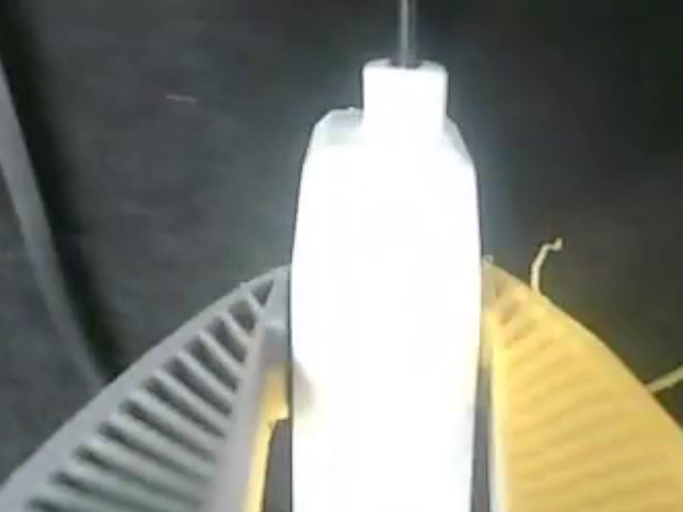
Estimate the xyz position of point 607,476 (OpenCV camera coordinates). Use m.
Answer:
(0.026, 0.021, 0.092)

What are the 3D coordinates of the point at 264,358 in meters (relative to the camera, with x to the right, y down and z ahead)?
(-0.009, 0.012, 0.110)

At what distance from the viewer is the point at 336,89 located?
0.123m

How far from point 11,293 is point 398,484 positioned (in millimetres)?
67

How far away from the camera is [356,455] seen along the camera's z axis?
11.5cm

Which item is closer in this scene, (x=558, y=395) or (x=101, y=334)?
(x=558, y=395)

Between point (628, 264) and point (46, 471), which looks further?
point (628, 264)

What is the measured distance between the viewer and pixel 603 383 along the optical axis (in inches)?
4.07

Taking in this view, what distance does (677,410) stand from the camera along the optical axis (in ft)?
0.493

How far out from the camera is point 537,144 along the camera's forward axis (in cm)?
12.6

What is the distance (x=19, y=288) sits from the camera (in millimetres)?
145

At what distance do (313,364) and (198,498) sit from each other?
0.025m

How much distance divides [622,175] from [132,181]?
0.068 m

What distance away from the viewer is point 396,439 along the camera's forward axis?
4.47 inches

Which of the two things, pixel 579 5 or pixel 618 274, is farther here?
pixel 618 274

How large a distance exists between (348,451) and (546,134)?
0.049 m

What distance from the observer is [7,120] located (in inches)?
5.03
